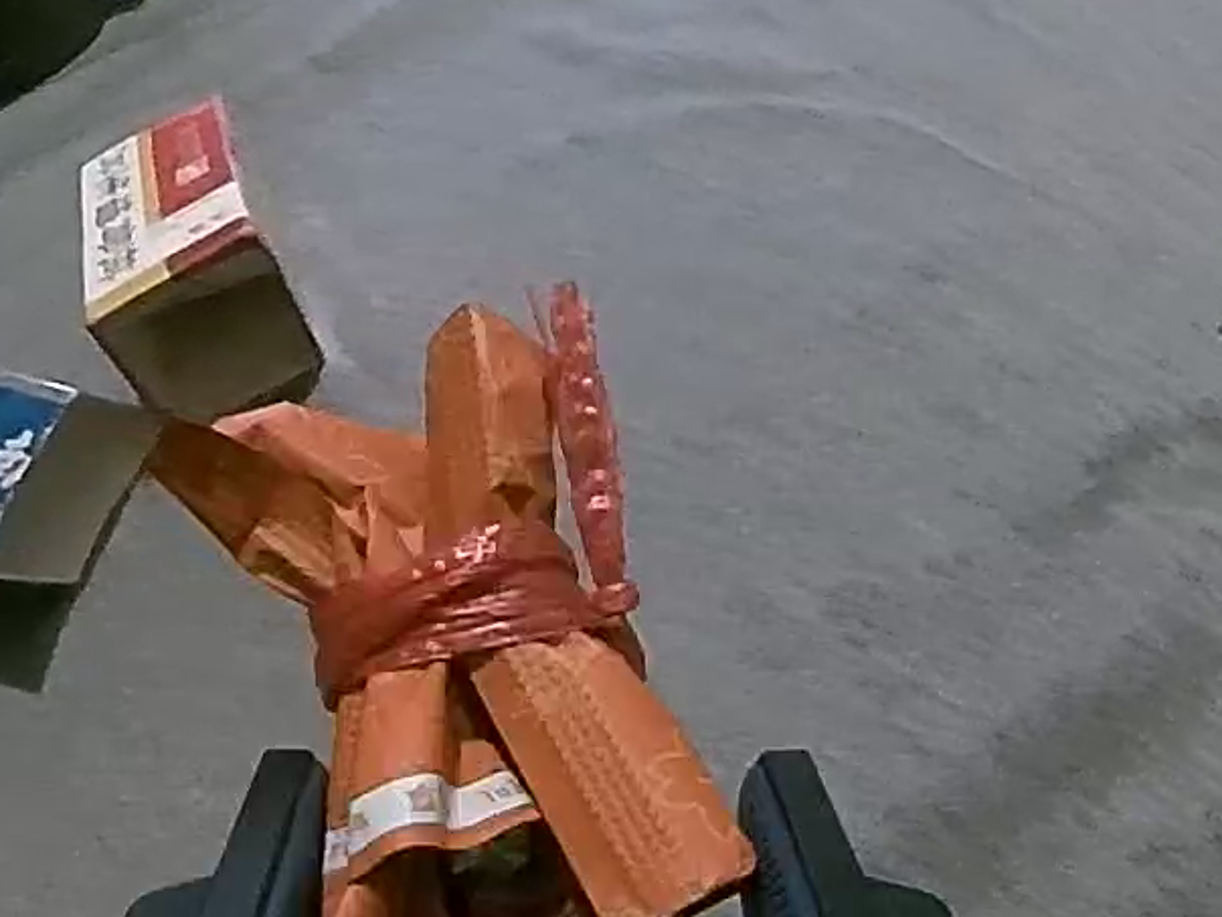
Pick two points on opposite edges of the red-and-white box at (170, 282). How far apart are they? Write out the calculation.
Actual size: about 4.9 cm
Edge pixels: (83, 319), (266, 242)
Apparent size = sqrt((266 - 83)^2 + (319 - 242)^2) = 199 px
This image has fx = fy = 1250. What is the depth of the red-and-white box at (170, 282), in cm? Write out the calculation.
Depth = focal length * actual size / apparent size = 1250 * 4.9 / 199 = 30.8 cm
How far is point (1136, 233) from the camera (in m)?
0.259
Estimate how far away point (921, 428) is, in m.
0.246
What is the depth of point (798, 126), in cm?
32.1
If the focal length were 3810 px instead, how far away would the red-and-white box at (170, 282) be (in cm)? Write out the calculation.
Depth = focal length * actual size / apparent size = 3810 * 4.9 / 199 = 93.8 cm
